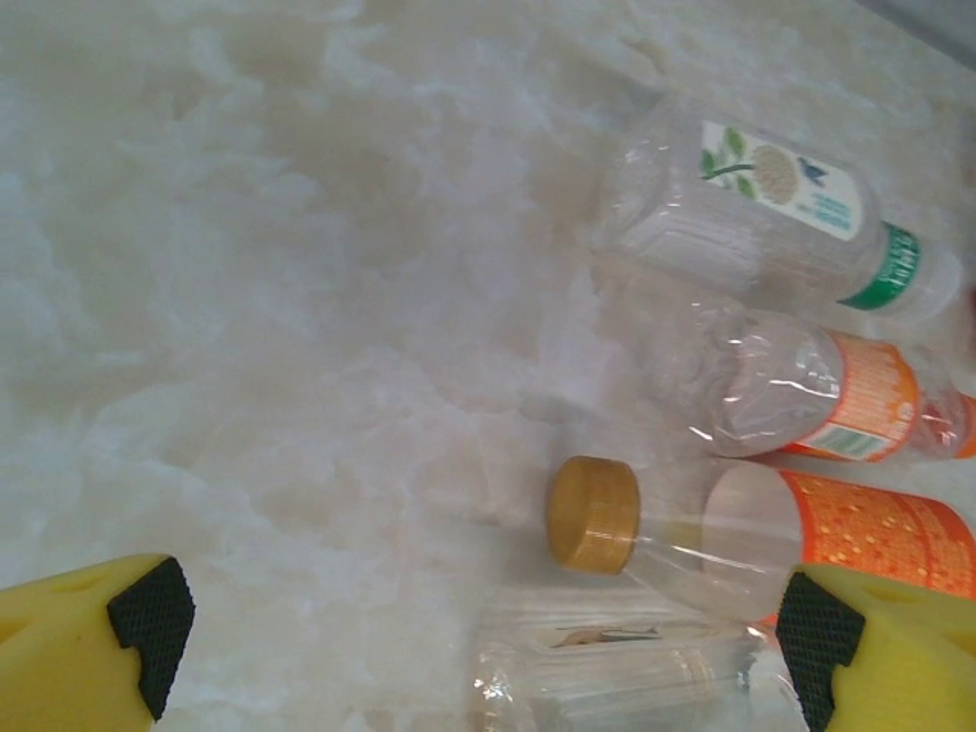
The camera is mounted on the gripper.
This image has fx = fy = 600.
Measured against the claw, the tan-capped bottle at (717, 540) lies right.
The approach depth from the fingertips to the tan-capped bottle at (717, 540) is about 11.4 centimeters.
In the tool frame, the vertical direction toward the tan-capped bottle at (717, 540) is down.
